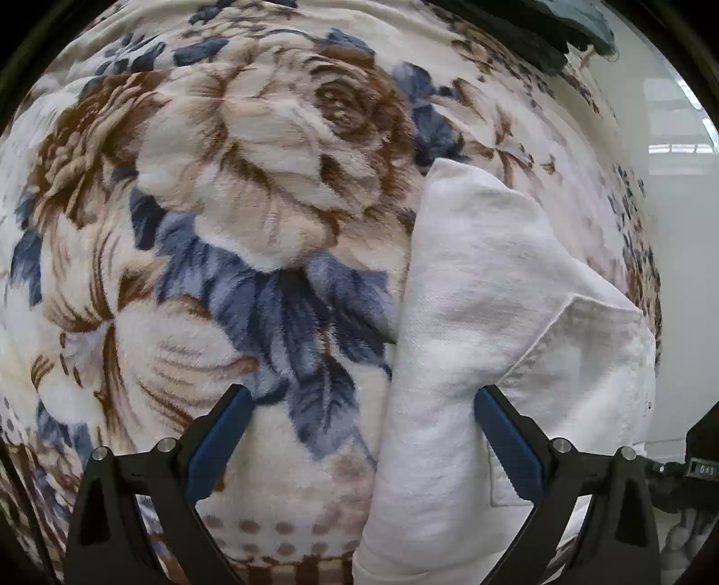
Along the viewing direction, how far away is the floral blanket at (224, 201)? -> 11.6 cm
Checking: how far is point (204, 238) from my camera right now? -> 11.3 cm
If I'm looking through this camera, how far away is point (397, 439)? -> 11.8 cm
how far away is point (433, 252) from the camera in this shot -> 12.6 cm
